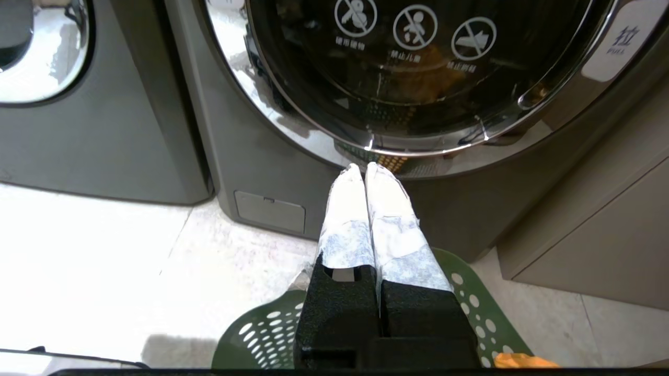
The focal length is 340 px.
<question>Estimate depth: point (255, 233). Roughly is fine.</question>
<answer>approx. 0.85 m</answer>
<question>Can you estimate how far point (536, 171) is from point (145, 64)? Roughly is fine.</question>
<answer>approx. 0.68 m</answer>
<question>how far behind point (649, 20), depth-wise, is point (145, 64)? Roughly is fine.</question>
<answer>approx. 0.18 m</answer>
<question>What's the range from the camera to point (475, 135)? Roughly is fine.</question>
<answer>approx. 0.52 m</answer>
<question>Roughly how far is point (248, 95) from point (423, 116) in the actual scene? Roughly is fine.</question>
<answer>approx. 0.27 m</answer>
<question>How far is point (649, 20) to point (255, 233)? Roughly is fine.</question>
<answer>approx. 0.78 m</answer>
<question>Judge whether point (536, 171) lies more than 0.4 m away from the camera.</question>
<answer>yep</answer>
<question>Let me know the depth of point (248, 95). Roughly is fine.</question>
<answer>approx. 0.53 m</answer>
